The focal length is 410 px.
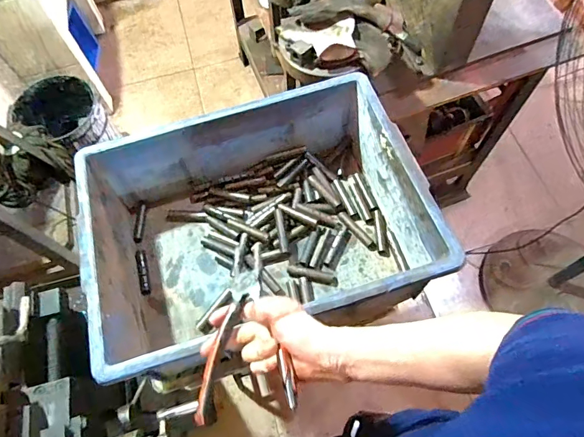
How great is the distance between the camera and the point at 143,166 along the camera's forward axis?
27.52 inches

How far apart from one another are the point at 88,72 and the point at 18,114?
1.109 feet

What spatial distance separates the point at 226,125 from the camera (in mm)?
681

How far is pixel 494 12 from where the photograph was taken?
1001mm

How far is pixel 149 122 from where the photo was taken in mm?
1889

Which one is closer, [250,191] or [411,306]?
[250,191]

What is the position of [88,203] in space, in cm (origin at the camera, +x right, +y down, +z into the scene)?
(-29.5, -2.2, 59.4)

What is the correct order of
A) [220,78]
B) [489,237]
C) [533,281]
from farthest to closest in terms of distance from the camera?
[220,78]
[489,237]
[533,281]

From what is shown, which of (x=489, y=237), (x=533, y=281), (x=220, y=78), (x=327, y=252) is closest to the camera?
(x=327, y=252)

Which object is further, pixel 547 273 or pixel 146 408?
pixel 547 273

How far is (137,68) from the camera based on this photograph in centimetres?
202.2

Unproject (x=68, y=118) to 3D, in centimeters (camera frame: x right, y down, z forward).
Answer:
(-86.2, -38.7, 157.5)

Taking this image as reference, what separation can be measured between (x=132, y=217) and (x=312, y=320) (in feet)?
1.622

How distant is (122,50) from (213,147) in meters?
1.676

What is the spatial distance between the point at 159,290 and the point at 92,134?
100.6 centimetres

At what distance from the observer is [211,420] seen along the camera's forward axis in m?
1.296

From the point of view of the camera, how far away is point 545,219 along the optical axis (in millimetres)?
1517

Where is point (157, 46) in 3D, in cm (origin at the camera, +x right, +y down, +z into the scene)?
(-67.7, -87.0, 205.9)

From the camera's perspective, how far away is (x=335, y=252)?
70.9cm

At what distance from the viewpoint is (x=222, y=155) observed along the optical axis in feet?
2.420

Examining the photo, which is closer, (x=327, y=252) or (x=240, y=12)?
(x=327, y=252)

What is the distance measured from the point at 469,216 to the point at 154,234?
128.8 centimetres

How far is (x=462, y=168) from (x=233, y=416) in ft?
3.835
